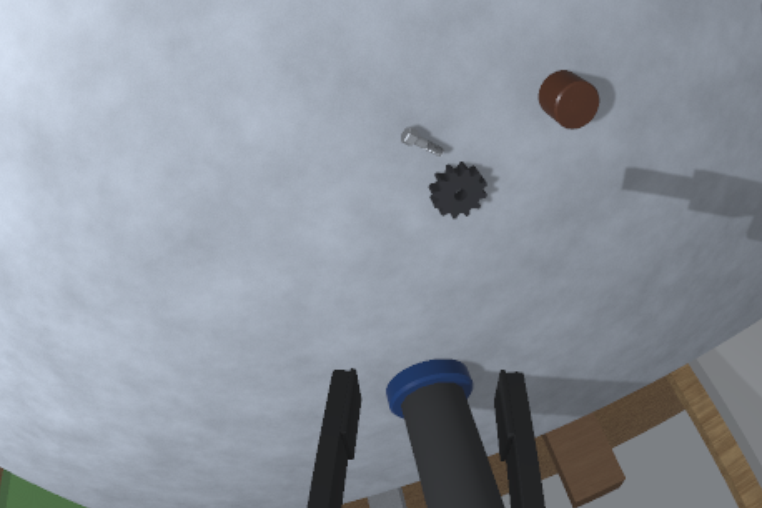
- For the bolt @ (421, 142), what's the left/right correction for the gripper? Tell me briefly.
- My estimate is 0.005 meters left.
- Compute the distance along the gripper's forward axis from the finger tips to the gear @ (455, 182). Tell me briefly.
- 0.166 meters ahead.
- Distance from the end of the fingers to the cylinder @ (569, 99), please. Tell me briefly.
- Something like 0.187 meters.
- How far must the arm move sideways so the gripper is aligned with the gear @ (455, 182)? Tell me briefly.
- Approximately 0.015 meters right.
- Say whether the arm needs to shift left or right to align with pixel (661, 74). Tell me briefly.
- Right, as far as I can tell.
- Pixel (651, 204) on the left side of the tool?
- No.
